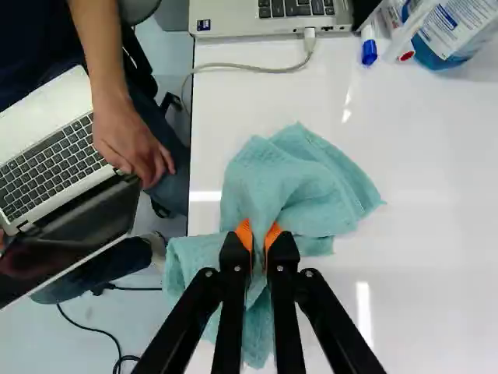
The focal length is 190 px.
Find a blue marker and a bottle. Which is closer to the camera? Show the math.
Blue marker: pixel (369, 47), depth ≈ 23.4 cm
Bottle: pixel (457, 27), depth ≈ 18.9 cm
Compare the depths: 18.9 < 23.4
Answer: bottle
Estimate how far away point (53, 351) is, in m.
0.869
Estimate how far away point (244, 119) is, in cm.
23.6
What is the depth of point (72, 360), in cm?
86.2
